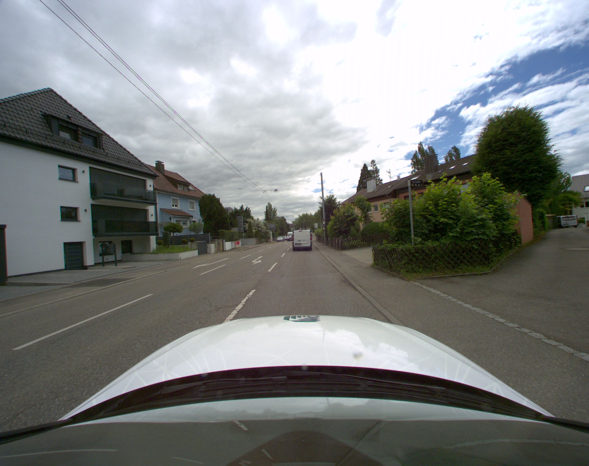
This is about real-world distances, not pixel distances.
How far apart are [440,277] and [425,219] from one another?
82.9 inches

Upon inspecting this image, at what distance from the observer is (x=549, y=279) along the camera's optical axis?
518 centimetres

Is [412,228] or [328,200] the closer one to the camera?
[412,228]

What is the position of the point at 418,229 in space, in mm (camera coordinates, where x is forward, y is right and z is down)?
(7410, 4031, -73)

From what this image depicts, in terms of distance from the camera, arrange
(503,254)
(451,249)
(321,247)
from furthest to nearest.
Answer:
(321,247), (503,254), (451,249)

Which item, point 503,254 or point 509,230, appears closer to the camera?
point 503,254

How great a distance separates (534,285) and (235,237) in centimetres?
2864

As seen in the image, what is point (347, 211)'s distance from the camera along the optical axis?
2072 cm

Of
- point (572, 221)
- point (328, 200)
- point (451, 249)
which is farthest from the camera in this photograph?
point (572, 221)

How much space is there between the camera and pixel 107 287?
8050mm

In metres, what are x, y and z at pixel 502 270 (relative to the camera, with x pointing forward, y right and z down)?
(6.50, 6.02, 1.12)

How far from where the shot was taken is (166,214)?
26.6m

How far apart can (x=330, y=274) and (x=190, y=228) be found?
74.4 feet

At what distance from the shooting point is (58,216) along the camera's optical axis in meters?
13.8

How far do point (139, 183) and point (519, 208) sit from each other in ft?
86.3

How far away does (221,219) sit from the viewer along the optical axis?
28.9 meters

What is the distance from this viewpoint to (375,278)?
22.8 feet

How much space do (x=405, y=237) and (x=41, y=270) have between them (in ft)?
64.4

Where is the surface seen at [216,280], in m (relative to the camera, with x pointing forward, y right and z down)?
(7.80, -2.90, 1.70)

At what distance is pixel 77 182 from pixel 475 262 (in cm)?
2223

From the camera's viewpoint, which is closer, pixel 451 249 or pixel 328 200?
pixel 451 249

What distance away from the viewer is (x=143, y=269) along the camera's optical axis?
12382 millimetres

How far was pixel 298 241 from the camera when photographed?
19868 millimetres
